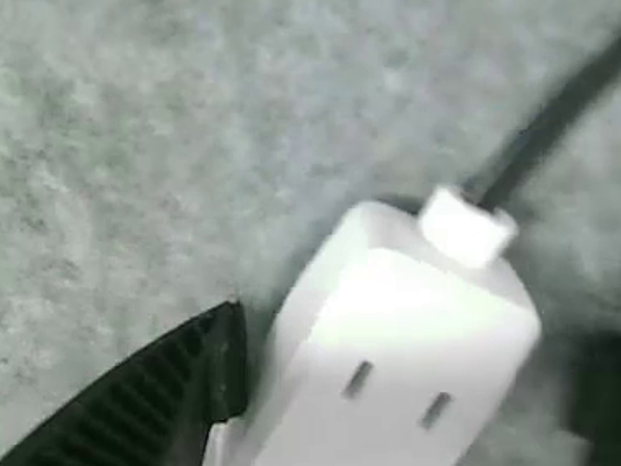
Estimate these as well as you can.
Input: How far is the white outlet socket located at (388, 383) from point (460, 163)?
Options: 4.8 centimeters | 3.2 centimeters
Output: 3.2 centimeters
Input: Is point (460, 163) in front of point (17, 309), as seen from the camera?
Options: No | Yes
Output: Yes
Input: In this picture, how far from the camera is the white outlet socket located at (388, 383)?
Options: 20.4 centimeters | 43.2 centimeters | 9.7 centimeters
Output: 9.7 centimeters
Input: Point (331, 465) or point (138, 333), farther from camera?
Options: point (331, 465) | point (138, 333)
Output: point (138, 333)
Input: Estimate the distance between the camera and point (119, 53).
Options: 27.0 centimeters | 10.2 centimeters | 16.6 centimeters
Output: 10.2 centimeters
